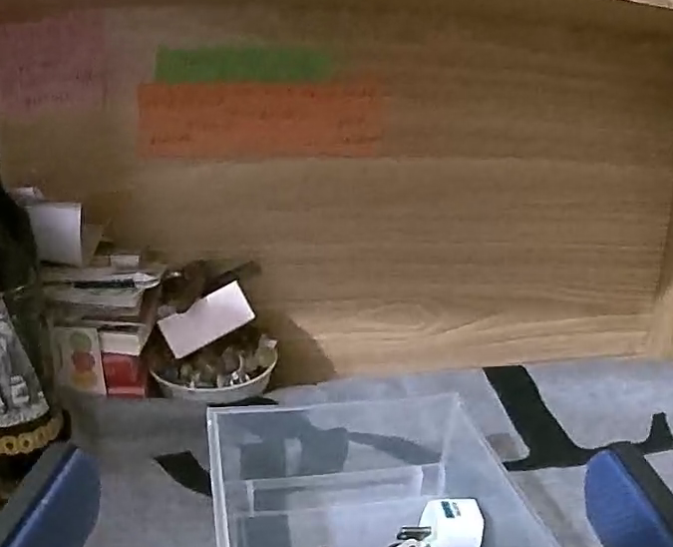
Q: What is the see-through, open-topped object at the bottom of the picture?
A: It is a clear plastic bin.
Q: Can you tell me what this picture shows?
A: Two blue gripper fingers frame a clear bin with a small white object in it, on a grey and black patterned cloth, with a filled bowl and a stack of small items against a wooden panel that has colored paper notes on it.
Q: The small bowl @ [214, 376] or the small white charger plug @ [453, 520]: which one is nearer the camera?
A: The small white charger plug
